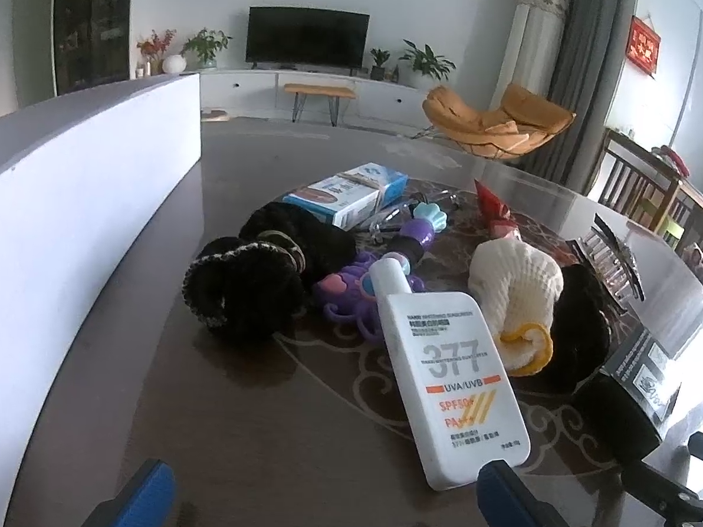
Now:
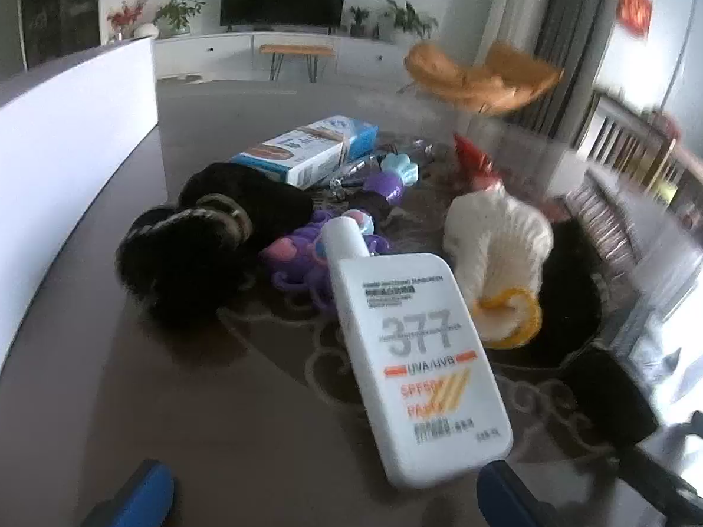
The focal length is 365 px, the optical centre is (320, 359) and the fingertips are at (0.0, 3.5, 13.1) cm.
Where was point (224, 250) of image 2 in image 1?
[288, 281]
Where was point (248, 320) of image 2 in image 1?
[300, 345]
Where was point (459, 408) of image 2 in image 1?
[486, 422]
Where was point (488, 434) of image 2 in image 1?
[511, 444]
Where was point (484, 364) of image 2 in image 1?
[507, 386]
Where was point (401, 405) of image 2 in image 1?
[440, 417]
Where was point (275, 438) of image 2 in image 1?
[327, 446]
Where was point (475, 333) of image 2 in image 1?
[499, 360]
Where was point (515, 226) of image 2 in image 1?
[532, 269]
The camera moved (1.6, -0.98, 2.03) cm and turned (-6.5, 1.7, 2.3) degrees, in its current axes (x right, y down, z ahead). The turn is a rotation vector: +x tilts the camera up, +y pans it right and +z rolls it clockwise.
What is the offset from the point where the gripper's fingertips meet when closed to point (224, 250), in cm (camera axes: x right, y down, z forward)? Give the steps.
Same point in image 1: (288, 281)
Lens distortion: too large to triangulate
Depth by eye ~ 13.5 cm
Right of the camera ~ -3.8 cm
Down from the camera ~ -4.3 cm
Offset = (right, down, depth) - fingertips = (-3.8, -4.3, 13.5) - (0.0, 3.5, 13.1) = (-3.8, -7.8, 0.4) cm
Would the fingertips close on that exact spot? no
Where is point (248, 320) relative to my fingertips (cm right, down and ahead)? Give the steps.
Same point in image 1: (300, 345)
Lens distortion: small
Corrected for the turn = (300, 345) rotated by (6.5, -1.7, -2.3) degrees = (287, 304)
Parallax in x = 287 - 248 = 39 px
Pixels from centre = 287 - 320 = -33 px
Depth = (focal length * move right - pixels from centre * move ahead) / parallax = (365 * 1.6 - (-33) * 2.03) / 39 = (584 - (-66.99)) / 39 = 650.99 / 39 = 16.7 cm
Right of the camera = (x - centre x) * depth / focal length = (248 - 320) * 16.7 / 365 = -3.3 cm
Down from the camera = (y - centre y) * depth / focal length = (320 - 359) * 16.7 / 365 = -1.8 cm
Offset = (right, down, depth) - fingertips = (-3.3, -1.8, 16.7) - (0.0, 3.5, 13.1) = (-3.3, -5.3, 3.6) cm
Would the fingertips close on that exact spot? no
